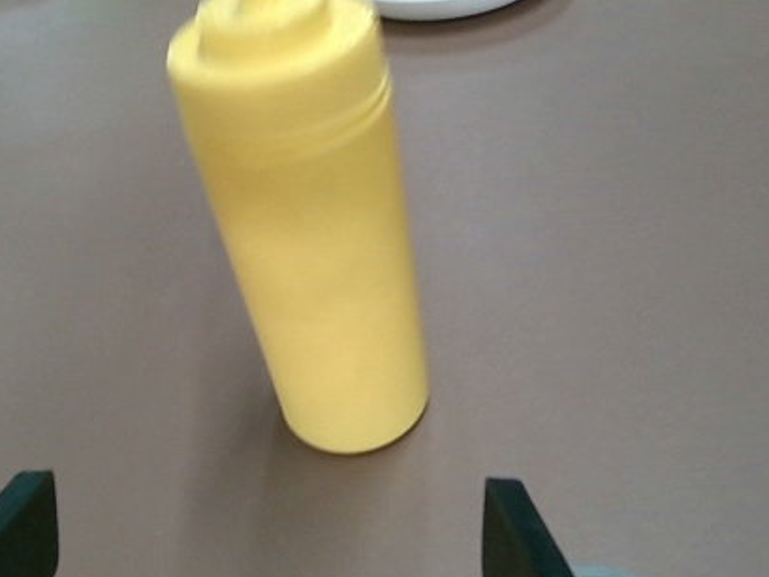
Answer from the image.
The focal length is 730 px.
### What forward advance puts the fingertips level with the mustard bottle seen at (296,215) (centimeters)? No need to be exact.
5

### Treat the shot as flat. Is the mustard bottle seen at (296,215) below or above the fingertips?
above

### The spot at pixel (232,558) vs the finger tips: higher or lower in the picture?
lower

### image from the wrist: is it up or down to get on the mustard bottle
up

